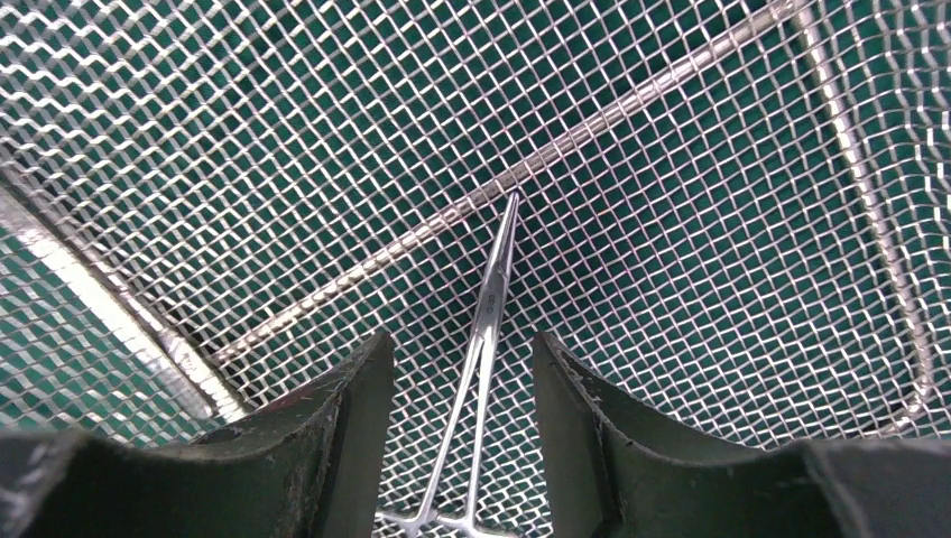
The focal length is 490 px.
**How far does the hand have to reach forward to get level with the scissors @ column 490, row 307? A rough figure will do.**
about 0.01 metres

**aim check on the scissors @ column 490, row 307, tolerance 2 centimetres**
yes

